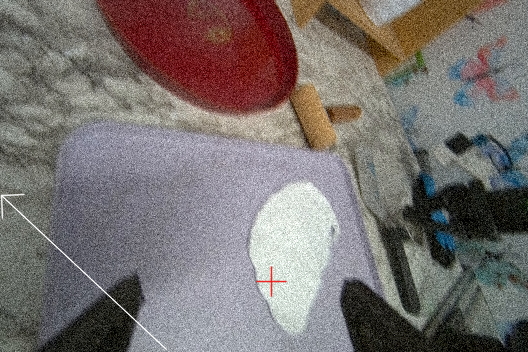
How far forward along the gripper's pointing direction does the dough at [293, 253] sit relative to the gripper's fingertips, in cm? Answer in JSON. {"result_cm": 12.5}
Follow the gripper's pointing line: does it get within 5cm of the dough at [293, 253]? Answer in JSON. {"result": false}
